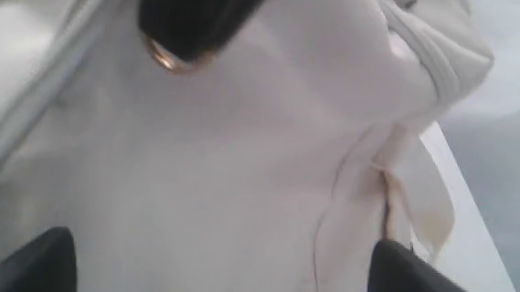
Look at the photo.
Along the gripper's pointing direction, the bag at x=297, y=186 lies ahead of the fingertips by 19 centimeters.
Compared with the fingertips, the bag sits off to the side by 5 centimeters to the right.
